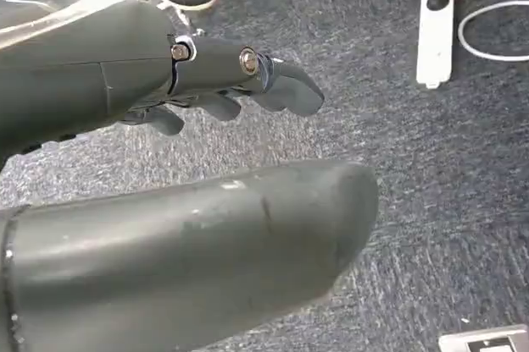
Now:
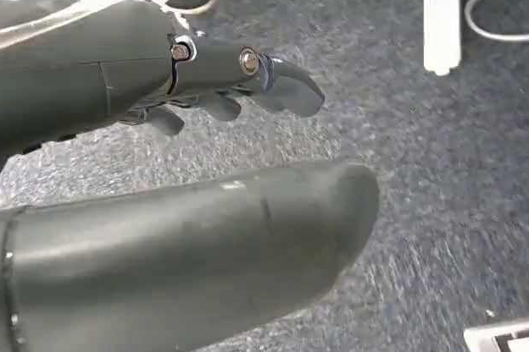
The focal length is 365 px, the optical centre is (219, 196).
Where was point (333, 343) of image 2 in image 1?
[312, 343]
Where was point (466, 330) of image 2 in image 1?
[442, 336]
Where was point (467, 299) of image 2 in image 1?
[444, 307]
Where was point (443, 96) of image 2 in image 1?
[433, 109]
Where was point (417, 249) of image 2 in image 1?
[399, 255]
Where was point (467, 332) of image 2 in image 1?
[442, 338]
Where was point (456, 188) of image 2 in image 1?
[439, 198]
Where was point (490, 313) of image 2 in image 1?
[465, 321]
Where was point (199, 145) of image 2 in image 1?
[192, 142]
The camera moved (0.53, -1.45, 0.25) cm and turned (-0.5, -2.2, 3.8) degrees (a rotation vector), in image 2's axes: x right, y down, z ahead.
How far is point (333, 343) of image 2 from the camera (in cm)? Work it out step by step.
Match in image 1: (312, 343)
Lens distortion: small
Without the rotation = (312, 343) rotated by (0.5, 2.2, -3.8) degrees = (336, 334)
Parallax in y = 334 - 343 = -9 px, too small to triangulate
Estimated depth ≈ 61.8 cm
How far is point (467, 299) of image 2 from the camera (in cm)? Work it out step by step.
Match in image 1: (444, 307)
Lens distortion: small
Without the rotation = (444, 307) rotated by (0.5, 2.2, -3.8) degrees = (470, 290)
Parallax in y = 290 - 299 = -9 px, too small to triangulate
Estimated depth ≈ 55.3 cm
